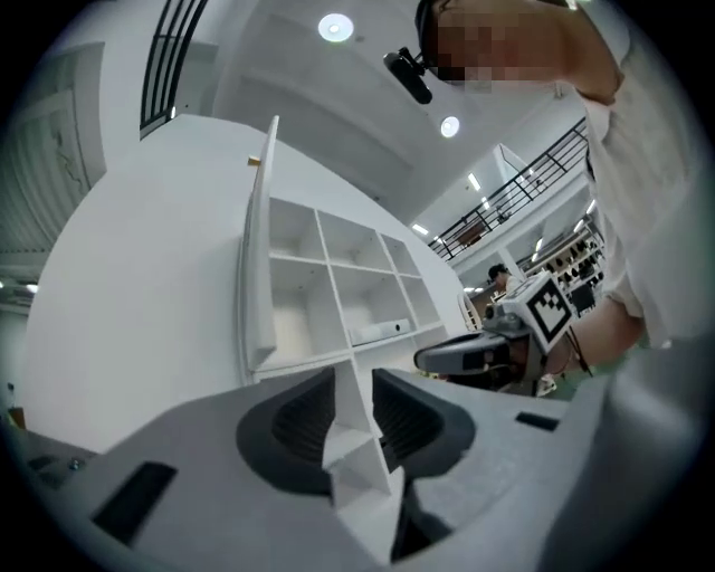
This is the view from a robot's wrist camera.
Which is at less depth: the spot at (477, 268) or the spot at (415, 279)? the spot at (415, 279)
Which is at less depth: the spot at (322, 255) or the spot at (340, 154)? the spot at (322, 255)
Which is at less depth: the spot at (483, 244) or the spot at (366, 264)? the spot at (366, 264)
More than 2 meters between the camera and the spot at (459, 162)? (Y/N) Y
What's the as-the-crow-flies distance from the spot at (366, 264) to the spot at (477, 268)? 4.63 meters
